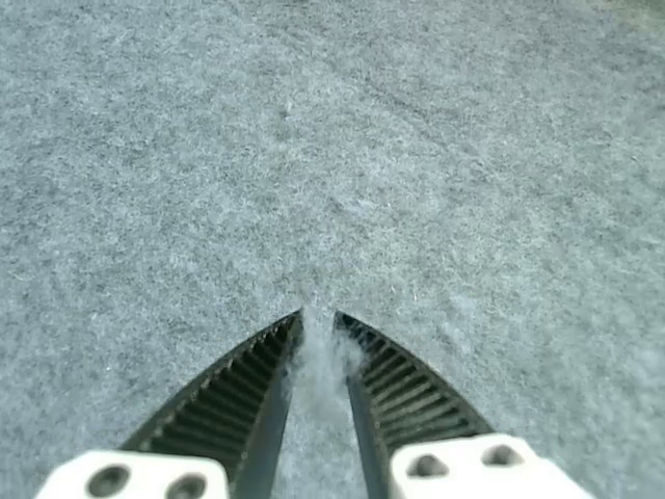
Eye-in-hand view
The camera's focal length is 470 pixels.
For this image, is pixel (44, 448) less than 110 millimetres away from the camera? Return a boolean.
false

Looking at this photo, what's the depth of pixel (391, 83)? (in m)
0.218 metres

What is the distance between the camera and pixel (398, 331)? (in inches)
6.8 inches

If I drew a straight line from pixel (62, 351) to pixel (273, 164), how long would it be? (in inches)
4.2 inches

